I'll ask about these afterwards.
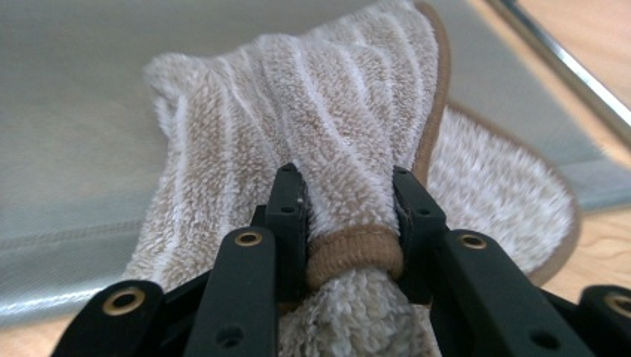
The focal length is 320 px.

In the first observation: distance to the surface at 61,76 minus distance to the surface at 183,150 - 0.036m
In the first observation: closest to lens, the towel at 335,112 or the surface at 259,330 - the surface at 259,330
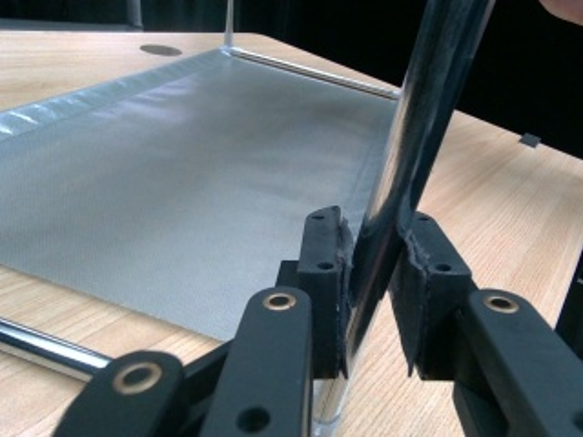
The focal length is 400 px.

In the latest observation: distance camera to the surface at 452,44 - 0.064m
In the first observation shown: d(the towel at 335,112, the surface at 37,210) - 0.117m
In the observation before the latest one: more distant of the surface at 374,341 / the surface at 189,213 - the surface at 189,213
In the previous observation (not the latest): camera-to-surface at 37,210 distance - 0.120m
